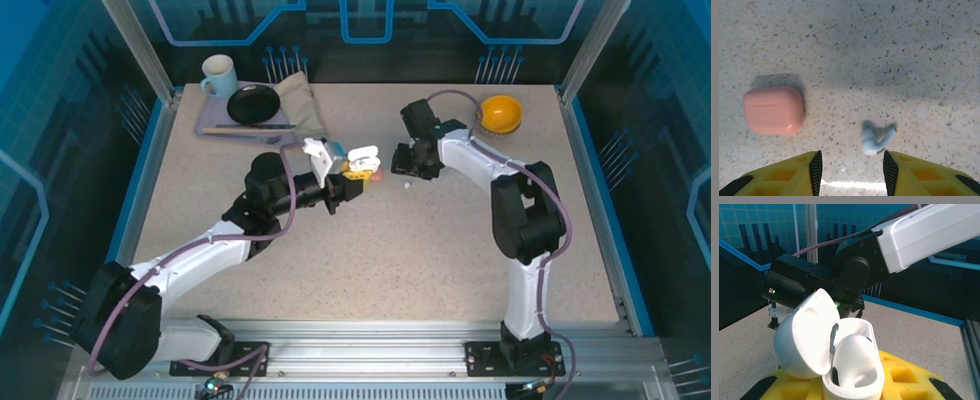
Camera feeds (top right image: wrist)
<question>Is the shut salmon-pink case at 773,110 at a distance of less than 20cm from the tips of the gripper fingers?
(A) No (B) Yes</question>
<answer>(B) Yes</answer>
